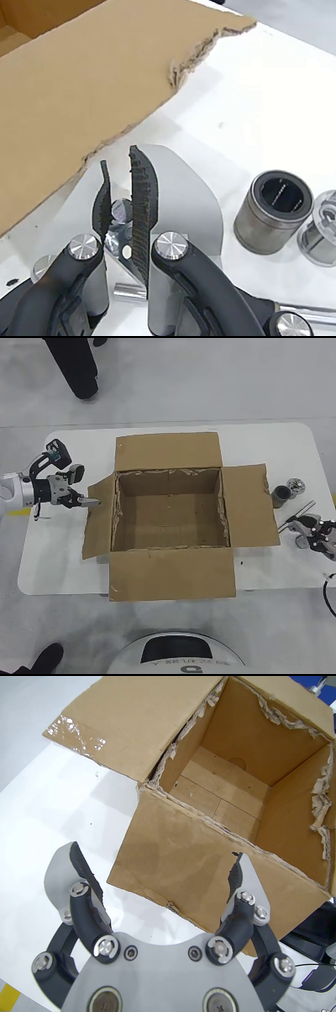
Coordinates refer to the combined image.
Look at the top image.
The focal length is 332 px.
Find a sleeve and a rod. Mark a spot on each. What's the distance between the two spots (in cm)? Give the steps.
Sleeve: at (272, 211), depth ≈ 25.6 cm
Rod: at (333, 318), depth ≈ 26.3 cm
Difference across the image ≈ 10.6 cm
Depth difference = 26.3 - 25.6 = 0.7 cm
Total distance = √(difference across the image² + depth difference²) = √(10.6² + 0.7²) = 10.6 cm
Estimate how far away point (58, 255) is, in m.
0.09
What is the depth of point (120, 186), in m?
0.35
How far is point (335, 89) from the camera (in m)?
0.44
